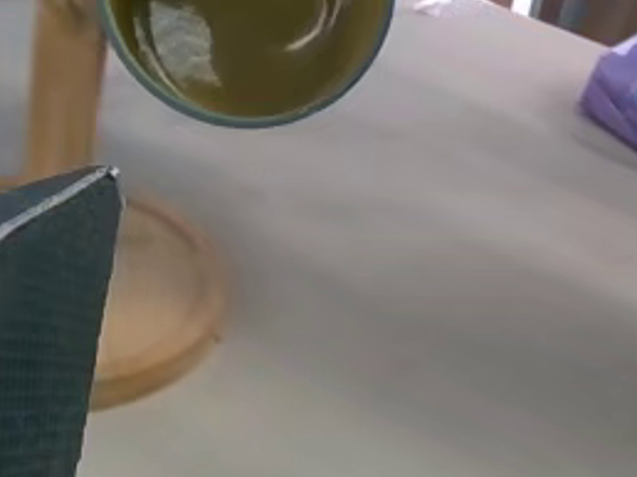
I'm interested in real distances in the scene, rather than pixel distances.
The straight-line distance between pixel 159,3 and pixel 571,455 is 18.9 centimetres.
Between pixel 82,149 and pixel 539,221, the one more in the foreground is pixel 82,149.
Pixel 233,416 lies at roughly 29.8 centimetres from the camera.
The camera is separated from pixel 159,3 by 28.6 centimetres.
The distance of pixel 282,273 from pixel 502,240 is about 10.8 centimetres.
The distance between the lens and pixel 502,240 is 42.2 centimetres.
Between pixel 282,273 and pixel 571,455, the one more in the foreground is pixel 571,455.
